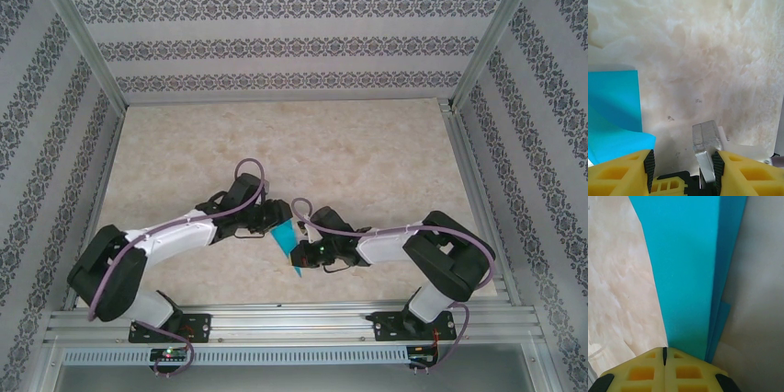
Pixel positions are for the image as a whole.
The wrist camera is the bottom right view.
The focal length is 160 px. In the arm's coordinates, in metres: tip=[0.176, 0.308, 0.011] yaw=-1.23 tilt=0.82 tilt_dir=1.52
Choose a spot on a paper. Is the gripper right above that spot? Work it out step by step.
Paper: at (689, 269)
Going straight down, the gripper lands at: (670, 354)
Offset right in the picture ≈ 0.017 m
Offset up in the picture ≈ 0.050 m
Picture right, in the arm's axes = (cos(yaw), sin(yaw)) = (cos(-1.23), sin(-1.23)) = (0.334, -0.942)
Picture up, in the arm's axes = (-sin(yaw), cos(yaw)) = (0.942, 0.334)
Move = offset right × picture right + offset up × picture up = 0.017 × (0.334, -0.942) + 0.050 × (0.942, 0.334) = (0.053, 0.001) m
New position = tip + move = (0.176, 0.308) + (0.053, 0.001) = (0.229, 0.309) m
Distance to move = √(0.053² + 0.001²) = 0.053 m
Lined up (within 0.02 m)? 0.053 ≥ 0.02, so no
